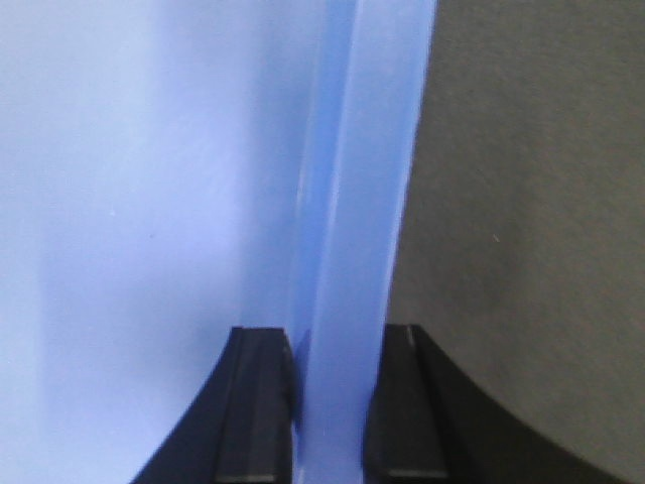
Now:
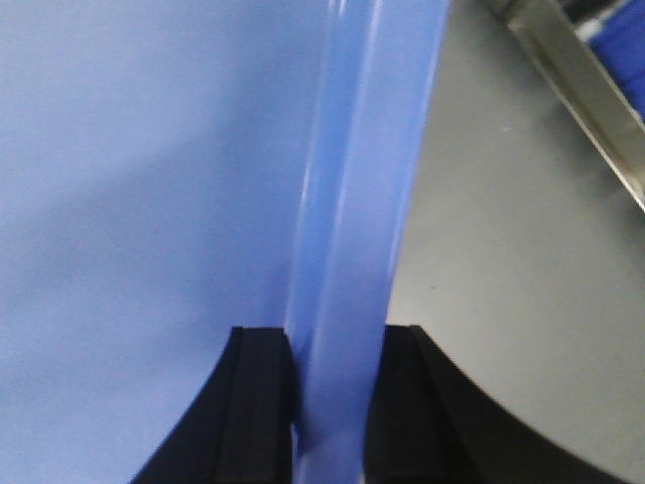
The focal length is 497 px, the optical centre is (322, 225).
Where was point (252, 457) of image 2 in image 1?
on the gripper
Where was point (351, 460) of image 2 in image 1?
moved
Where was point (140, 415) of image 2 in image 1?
out of view
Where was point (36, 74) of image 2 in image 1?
[43, 288]
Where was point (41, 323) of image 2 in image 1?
out of view
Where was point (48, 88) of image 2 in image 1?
[58, 303]
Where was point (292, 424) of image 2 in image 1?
moved
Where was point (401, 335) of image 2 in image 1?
on the gripper
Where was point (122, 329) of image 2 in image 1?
out of view
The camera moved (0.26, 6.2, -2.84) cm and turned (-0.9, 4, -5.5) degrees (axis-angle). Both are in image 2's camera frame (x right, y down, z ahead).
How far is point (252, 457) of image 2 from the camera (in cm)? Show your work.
In image 1: it moves with the camera, so can't triangulate
Depth ≈ 7.0 cm
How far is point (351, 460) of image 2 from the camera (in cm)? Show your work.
In image 1: it moved, so can't triangulate
Depth ≈ 9.8 cm
